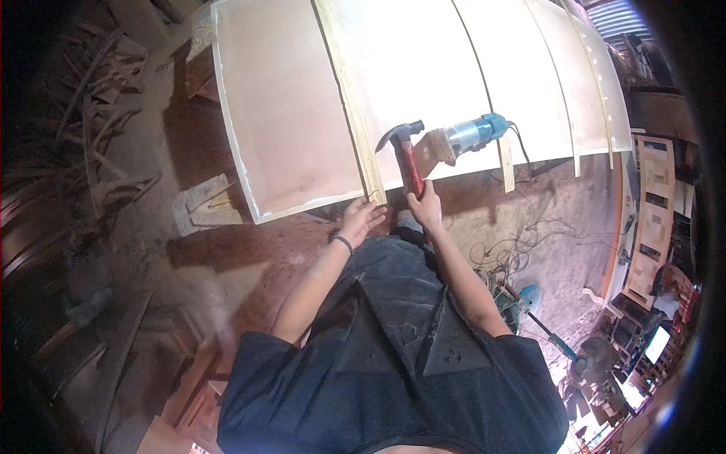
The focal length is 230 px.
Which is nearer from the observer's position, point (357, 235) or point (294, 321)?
point (294, 321)

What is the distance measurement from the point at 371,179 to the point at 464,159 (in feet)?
0.964

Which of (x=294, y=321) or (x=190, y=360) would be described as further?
(x=190, y=360)

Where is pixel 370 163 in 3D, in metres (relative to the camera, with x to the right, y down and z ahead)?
(0.040, -0.177, 0.566)

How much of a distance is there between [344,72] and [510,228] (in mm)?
1563

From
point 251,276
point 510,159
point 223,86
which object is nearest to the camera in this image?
point 223,86

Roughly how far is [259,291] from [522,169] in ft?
6.757

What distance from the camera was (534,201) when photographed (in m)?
1.365

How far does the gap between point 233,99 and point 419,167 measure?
0.536 meters

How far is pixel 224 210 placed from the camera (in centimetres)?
66.9

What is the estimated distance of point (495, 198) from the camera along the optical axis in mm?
1421

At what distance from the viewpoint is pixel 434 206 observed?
0.541m

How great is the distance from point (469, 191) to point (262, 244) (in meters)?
1.351

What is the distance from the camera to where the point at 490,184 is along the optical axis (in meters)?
1.383

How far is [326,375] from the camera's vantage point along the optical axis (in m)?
0.214

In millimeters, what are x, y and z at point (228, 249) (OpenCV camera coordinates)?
(-866, 107, 1423)

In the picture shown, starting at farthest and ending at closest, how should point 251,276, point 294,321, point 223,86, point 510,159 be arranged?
point 251,276 > point 510,159 > point 223,86 > point 294,321

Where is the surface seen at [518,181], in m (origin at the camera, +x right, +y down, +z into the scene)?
(1.157, -0.367, 1.317)

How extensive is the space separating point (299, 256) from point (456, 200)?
1.058m

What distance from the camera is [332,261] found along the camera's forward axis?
51.0 centimetres

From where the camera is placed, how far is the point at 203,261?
1.476m

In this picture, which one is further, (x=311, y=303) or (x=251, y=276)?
(x=251, y=276)

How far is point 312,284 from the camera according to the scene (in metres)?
0.454
